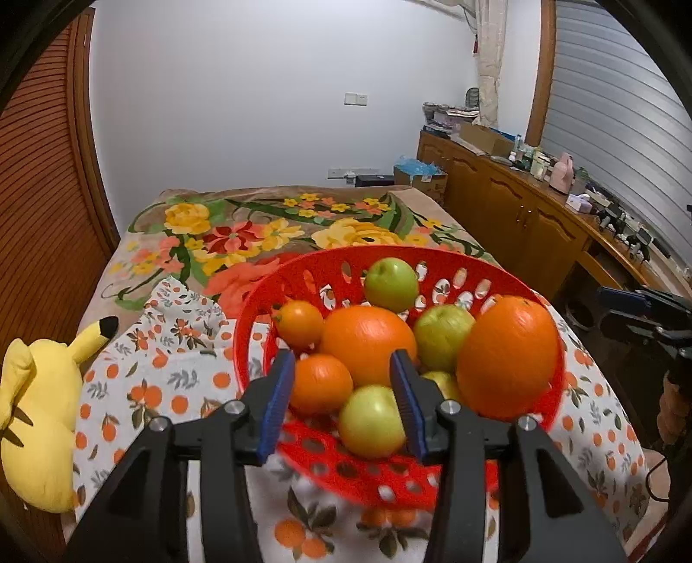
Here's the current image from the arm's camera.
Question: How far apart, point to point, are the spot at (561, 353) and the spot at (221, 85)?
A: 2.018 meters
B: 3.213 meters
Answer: A

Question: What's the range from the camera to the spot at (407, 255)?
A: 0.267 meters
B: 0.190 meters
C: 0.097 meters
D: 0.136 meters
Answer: A

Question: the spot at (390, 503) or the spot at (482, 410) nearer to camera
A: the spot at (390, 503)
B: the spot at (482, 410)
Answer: A

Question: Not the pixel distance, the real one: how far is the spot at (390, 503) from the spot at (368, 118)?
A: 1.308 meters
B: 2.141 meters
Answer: B

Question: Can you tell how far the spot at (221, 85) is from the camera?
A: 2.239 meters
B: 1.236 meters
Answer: B

